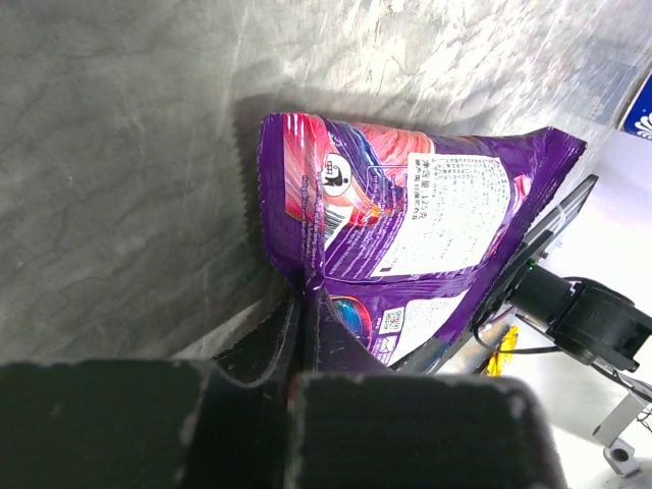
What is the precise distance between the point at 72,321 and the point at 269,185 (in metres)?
0.06

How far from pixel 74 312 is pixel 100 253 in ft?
0.06

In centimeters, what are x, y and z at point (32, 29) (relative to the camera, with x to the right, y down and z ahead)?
(-4.8, -3.6, 6.4)

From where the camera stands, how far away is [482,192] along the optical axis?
0.482 ft

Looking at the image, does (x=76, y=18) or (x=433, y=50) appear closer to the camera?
(x=76, y=18)

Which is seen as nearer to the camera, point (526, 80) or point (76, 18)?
point (76, 18)

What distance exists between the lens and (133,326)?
4.42 inches

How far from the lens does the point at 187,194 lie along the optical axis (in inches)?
4.04

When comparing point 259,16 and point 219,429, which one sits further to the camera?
point 259,16

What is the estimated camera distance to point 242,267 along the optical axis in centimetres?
13.4

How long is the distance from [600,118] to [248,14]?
1.609ft

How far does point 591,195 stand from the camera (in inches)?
27.05

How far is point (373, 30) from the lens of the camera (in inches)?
4.69

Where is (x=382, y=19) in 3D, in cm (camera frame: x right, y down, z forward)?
(1.8, -6.9, 12.0)

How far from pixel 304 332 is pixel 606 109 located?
49.7 centimetres

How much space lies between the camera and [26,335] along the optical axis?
0.298 ft

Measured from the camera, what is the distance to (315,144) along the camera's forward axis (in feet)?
0.33

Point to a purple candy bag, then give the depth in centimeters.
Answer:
(408, 209), 12.8 centimeters
